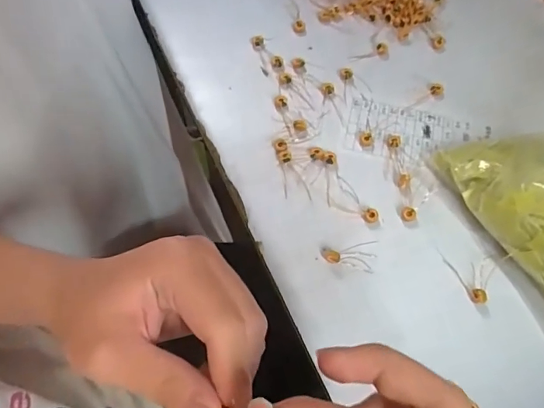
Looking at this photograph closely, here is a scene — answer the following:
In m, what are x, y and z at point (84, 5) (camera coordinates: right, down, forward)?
(-0.155, -0.165, 0.376)

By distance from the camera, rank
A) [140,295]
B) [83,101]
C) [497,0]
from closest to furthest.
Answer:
[140,295]
[83,101]
[497,0]

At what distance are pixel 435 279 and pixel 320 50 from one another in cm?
24.3

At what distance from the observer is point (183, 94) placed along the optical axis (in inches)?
16.60

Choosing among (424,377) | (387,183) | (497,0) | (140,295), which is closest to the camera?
(424,377)

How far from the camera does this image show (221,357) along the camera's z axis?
0.184m

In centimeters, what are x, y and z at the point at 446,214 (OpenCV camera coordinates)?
(14.3, 0.9, 37.0)

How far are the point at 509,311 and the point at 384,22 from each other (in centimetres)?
30.1

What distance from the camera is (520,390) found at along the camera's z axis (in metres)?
0.312

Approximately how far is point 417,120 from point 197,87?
8.05 inches

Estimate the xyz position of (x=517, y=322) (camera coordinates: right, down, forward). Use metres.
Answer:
(0.179, 0.086, 0.330)

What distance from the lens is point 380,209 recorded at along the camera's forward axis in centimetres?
37.1

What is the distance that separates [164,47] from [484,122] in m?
0.314

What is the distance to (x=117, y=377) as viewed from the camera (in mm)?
193

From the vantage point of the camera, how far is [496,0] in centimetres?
49.4

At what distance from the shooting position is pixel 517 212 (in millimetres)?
318

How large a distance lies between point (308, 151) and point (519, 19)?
0.965 ft

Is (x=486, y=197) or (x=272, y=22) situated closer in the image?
(x=486, y=197)

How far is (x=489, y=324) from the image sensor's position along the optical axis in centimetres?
33.1

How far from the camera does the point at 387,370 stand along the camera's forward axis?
17.2cm

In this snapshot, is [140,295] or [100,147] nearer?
[140,295]

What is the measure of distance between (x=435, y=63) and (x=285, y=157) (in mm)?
188

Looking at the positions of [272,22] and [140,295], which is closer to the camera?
[140,295]
